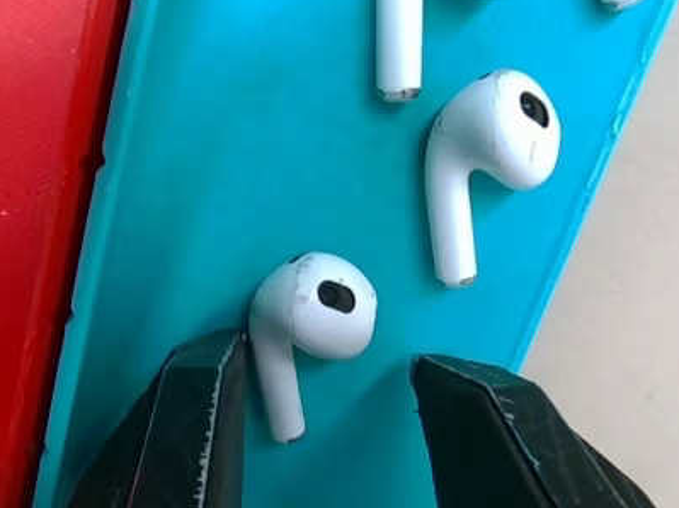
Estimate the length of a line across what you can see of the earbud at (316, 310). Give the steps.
Real span ~ 2.3 cm
Endpoints: (260, 388), (352, 263)
Span in pixels = sqrt((352 - 260)**2 + (388 - 263)**2) = 155 px
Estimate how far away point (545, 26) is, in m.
0.09
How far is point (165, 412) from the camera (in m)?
0.07
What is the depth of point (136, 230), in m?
0.09
